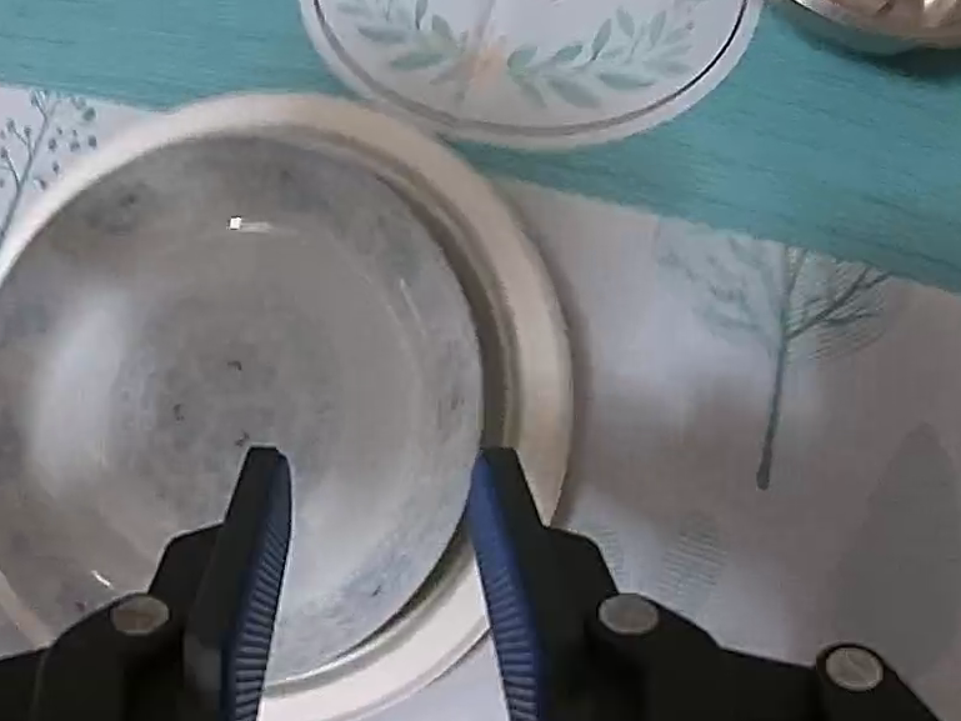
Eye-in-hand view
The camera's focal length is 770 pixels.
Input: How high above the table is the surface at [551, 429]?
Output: 0.7 inches
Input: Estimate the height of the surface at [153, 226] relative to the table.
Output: 0.8 inches
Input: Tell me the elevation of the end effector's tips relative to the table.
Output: 4.5 inches
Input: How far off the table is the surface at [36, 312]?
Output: 1.1 inches
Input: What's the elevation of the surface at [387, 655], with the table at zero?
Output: 0.7 inches
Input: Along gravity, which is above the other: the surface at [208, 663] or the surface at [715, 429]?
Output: the surface at [208, 663]
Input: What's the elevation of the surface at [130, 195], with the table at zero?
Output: 1.2 inches
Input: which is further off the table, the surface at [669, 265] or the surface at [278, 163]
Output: the surface at [278, 163]
